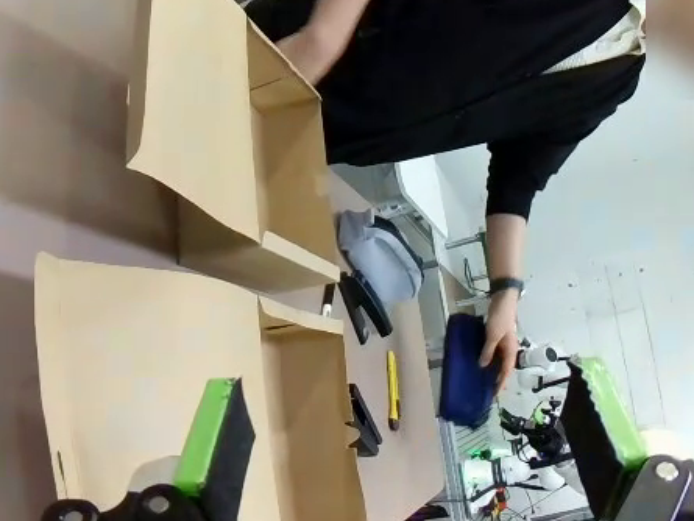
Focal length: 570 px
Give the 3D distance separating the surface at x=613, y=219 and the surface at x=410, y=194.
A: 483cm B: 140cm C: 260cm D: 75cm
Answer: C
camera to the surface at x=613, y=219 distance pls
A: 219cm B: 358cm
Answer: B
whats closer to the camera the surface at x=410, y=194 or the surface at x=683, y=317
A: the surface at x=683, y=317 B: the surface at x=410, y=194
Answer: B
Could you work out the distance between the surface at x=571, y=272 and the surface at x=619, y=173?
A: 51cm B: 126cm C: 80cm
Answer: C
